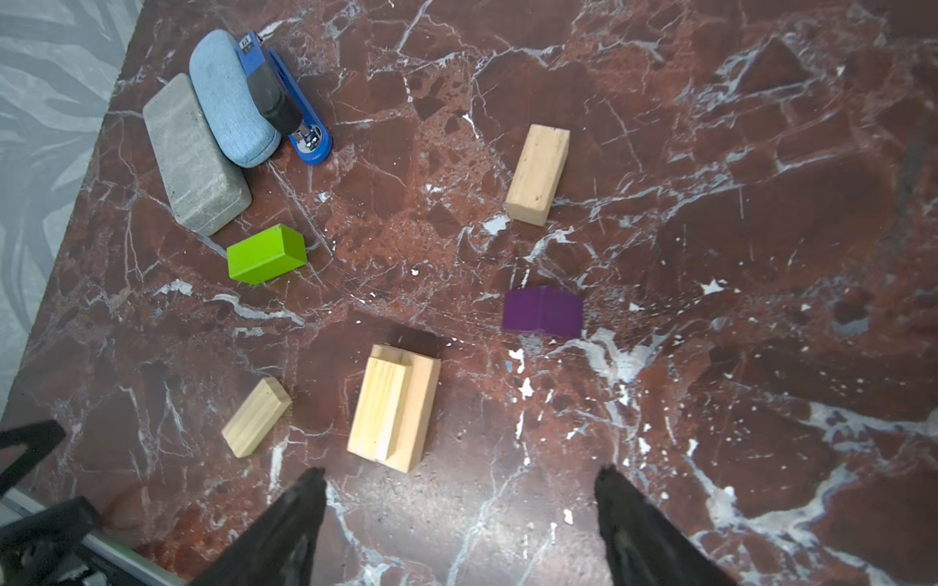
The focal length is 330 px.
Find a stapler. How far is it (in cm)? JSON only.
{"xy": [286, 101], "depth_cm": 28.2}
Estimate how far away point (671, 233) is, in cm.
23.9
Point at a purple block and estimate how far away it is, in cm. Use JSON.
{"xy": [543, 310], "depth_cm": 22.4}
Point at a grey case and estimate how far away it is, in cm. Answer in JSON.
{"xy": [196, 154], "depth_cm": 33.0}
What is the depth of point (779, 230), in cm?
22.2
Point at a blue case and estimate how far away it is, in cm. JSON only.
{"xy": [231, 99], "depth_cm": 32.5}
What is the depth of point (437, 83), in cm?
31.1
